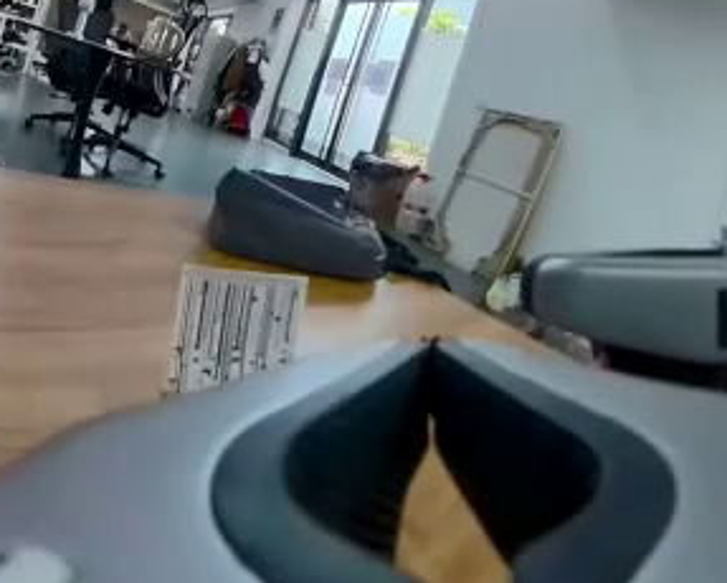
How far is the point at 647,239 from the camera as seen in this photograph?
2.040m

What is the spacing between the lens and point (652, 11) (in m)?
1.652

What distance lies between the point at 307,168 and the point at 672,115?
11.733 feet

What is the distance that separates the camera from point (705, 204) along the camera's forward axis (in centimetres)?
176.1

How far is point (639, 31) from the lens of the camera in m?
1.754

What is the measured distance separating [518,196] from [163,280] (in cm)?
249.9

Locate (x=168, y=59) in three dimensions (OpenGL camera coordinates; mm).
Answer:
(-899, 936, -1395)

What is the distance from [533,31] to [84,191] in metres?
3.048

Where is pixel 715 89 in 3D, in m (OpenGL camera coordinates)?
(2.184, 1.062, -1.547)

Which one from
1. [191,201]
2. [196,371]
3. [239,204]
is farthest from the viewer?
[191,201]

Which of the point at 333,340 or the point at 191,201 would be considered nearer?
the point at 333,340

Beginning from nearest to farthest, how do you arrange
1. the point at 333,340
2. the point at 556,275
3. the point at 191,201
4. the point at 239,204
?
the point at 556,275
the point at 333,340
the point at 239,204
the point at 191,201

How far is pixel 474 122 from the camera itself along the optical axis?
109.01 inches

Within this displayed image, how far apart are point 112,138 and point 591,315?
279.8 centimetres

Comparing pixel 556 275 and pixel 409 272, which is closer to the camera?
pixel 556 275

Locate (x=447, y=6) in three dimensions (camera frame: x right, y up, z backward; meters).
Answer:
(0.806, 2.821, -3.048)

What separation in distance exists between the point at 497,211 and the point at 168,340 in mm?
2583

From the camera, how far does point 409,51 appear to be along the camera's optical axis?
134.61 inches

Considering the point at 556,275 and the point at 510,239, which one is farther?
the point at 510,239

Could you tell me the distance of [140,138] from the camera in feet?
10.005

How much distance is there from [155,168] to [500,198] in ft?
8.096

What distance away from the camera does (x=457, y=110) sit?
2871 millimetres

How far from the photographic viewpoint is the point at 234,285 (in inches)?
10.97
